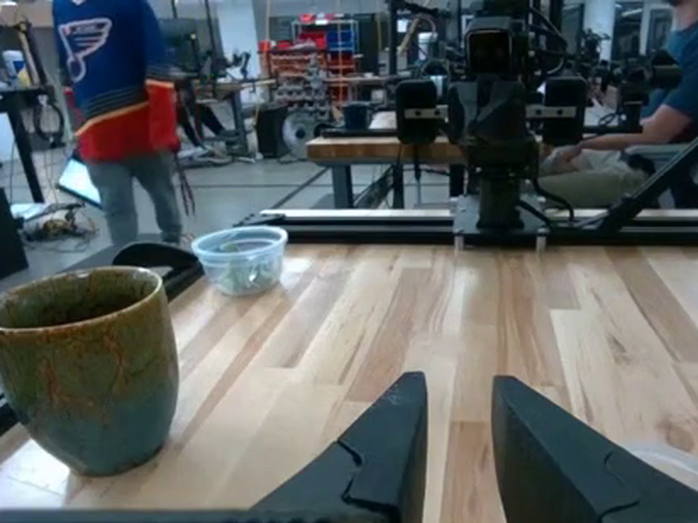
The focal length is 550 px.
- Does reaching the green-brown mug mean moving the hand left or right?
(A) right
(B) left
- (B) left
- By how much should the gripper move forward to bring its tips level with the green-brown mug?
(A) 17.0 centimeters
(B) 8.2 centimeters
(C) 35.3 centimeters
(D) 3.9 centimeters
- (A) 17.0 centimeters
